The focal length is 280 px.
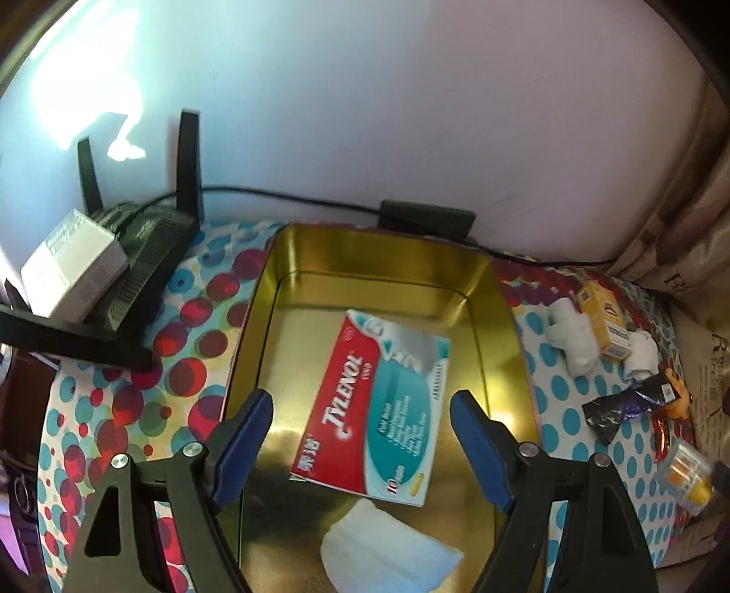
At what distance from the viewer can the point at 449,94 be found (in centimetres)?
16.3

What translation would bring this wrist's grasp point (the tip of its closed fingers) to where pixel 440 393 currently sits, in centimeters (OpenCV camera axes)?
(4.6, 1.0, 2.0)

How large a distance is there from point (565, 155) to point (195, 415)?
1.262 feet

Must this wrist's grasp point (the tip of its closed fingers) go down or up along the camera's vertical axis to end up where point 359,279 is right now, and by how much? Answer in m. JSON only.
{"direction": "up", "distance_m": 0.062}

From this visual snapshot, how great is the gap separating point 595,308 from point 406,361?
0.24m

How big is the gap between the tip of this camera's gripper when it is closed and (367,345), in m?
0.04

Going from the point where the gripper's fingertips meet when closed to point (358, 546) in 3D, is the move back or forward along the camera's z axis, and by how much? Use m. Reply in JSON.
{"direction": "back", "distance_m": 0.042}

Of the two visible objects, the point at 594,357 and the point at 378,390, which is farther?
the point at 594,357

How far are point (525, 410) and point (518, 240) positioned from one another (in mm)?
232

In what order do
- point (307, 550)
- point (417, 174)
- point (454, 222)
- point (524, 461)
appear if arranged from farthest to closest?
point (454, 222) → point (417, 174) → point (307, 550) → point (524, 461)

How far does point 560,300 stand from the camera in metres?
0.20

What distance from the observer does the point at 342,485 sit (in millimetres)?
116

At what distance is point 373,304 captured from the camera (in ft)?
0.68

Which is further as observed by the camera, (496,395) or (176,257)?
(176,257)

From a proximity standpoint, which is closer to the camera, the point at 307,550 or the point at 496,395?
the point at 307,550

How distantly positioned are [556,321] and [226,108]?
337 millimetres

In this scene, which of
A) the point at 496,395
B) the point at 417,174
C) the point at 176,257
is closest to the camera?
the point at 496,395

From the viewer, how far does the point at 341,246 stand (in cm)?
19.0

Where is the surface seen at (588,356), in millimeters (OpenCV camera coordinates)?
(194, 35, 177)

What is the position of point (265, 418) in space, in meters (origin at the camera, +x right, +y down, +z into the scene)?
(-0.037, 0.040, 0.099)

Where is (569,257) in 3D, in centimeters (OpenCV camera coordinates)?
(28.7, -7.8, 30.0)

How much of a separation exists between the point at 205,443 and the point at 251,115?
232 mm

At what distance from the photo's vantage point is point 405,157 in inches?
8.51

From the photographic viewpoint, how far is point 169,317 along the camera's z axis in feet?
0.59

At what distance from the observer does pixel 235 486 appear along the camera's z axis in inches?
2.74

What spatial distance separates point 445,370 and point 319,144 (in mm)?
202

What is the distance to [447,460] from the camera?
14.9 cm
